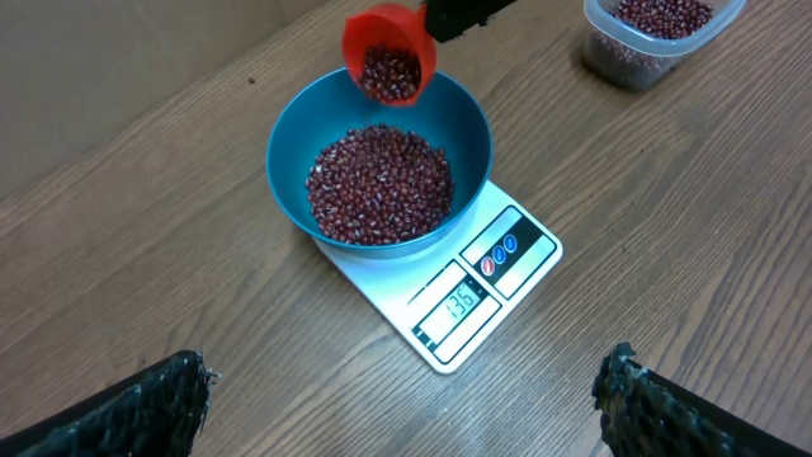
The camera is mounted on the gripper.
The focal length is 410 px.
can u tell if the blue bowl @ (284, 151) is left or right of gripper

left

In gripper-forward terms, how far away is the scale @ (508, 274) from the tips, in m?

0.220

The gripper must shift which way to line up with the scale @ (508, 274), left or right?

right

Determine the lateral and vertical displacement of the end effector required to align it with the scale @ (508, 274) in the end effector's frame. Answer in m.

right 0.083 and down 0.112

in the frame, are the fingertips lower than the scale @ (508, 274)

yes

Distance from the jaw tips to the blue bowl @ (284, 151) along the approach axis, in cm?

24.7

